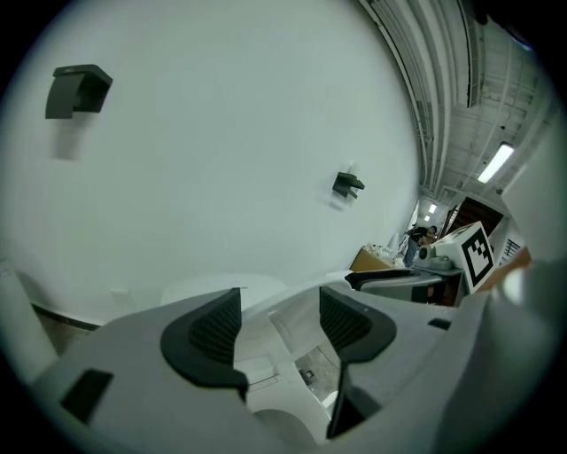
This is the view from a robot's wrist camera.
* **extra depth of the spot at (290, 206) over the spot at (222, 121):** 0.261 metres.
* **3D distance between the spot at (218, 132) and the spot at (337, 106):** 0.552 metres.
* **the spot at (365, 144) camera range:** 0.696 metres.
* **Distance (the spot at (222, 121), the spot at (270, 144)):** 0.175 metres.
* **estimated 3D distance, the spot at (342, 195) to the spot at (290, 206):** 0.381 metres.
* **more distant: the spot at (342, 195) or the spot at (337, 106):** The spot at (342, 195).
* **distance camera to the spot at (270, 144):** 0.428 metres.
